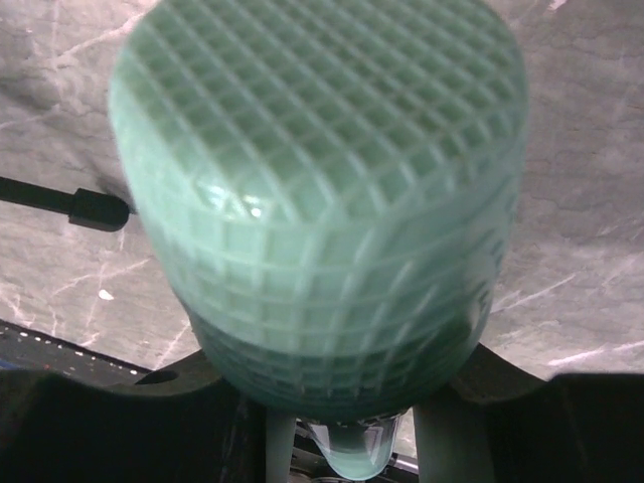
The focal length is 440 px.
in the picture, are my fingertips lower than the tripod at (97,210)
yes
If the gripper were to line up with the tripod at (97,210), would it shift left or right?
left
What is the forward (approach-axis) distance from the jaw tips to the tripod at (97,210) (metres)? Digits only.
0.048
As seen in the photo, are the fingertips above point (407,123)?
no
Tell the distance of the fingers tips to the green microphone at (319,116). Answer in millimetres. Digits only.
102
